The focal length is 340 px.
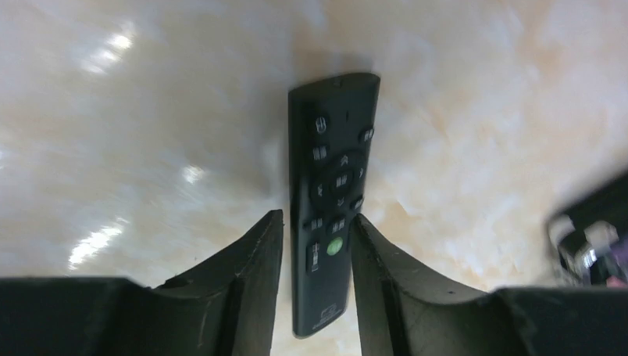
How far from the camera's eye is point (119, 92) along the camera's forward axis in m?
0.114

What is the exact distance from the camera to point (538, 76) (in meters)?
0.158

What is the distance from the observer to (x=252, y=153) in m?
0.142

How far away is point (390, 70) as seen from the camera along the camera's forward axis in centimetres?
13.6

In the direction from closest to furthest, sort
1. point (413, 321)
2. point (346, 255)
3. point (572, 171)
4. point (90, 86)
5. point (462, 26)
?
point (413, 321), point (90, 86), point (462, 26), point (346, 255), point (572, 171)

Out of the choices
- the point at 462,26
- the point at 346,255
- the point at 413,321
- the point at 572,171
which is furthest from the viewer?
the point at 572,171

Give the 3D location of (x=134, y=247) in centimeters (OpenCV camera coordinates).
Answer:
(-8.3, 3.2, 15.5)

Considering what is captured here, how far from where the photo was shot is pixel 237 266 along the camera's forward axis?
0.090 metres

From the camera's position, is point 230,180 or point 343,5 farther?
point 230,180

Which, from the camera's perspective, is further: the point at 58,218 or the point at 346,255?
the point at 346,255

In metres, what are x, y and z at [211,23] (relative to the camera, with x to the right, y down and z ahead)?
(-0.033, -0.050, 0.109)

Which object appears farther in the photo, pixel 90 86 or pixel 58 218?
pixel 58 218

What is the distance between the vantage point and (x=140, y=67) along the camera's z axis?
0.111m

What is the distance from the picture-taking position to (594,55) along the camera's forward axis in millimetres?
160

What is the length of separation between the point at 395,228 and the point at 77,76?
0.543 ft

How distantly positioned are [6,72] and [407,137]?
15.0 cm

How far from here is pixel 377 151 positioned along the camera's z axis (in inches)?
6.28

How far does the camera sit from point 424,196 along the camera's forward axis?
0.188 m

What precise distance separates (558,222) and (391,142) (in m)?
0.159

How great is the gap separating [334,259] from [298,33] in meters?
0.109

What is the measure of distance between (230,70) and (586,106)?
18.8cm

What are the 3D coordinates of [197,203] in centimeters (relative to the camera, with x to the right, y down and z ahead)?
(-5.2, 1.1, 14.9)

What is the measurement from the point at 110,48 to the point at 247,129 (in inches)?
2.07
